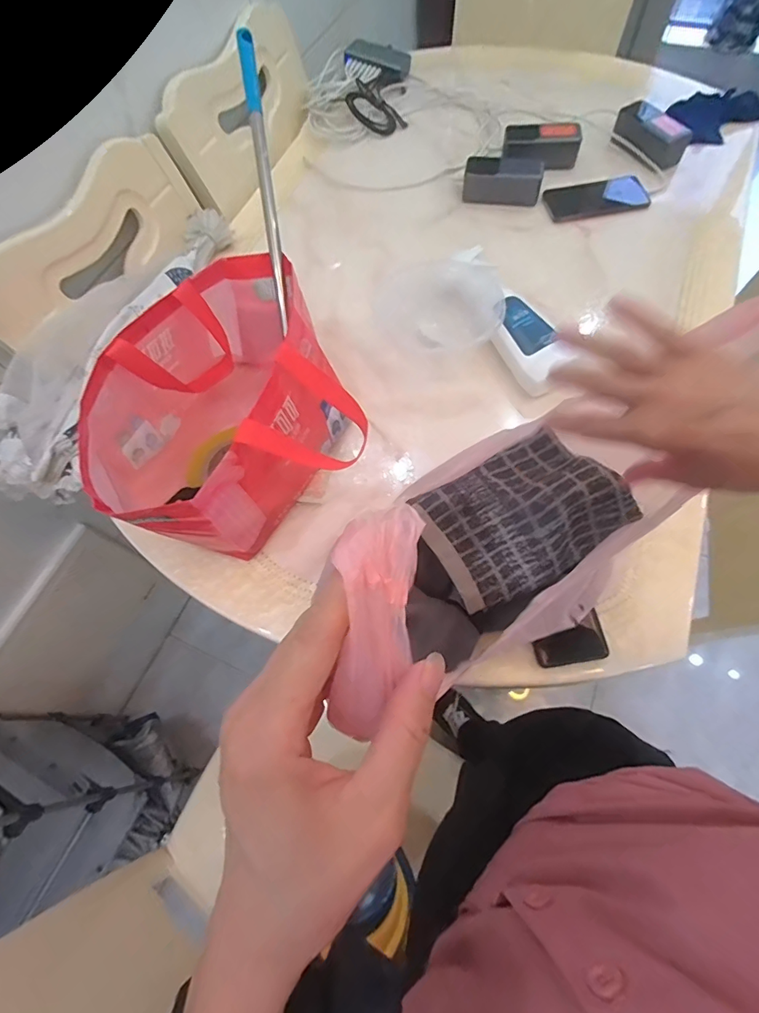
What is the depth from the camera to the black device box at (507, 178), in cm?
81.1
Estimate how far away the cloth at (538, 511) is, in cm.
45.1
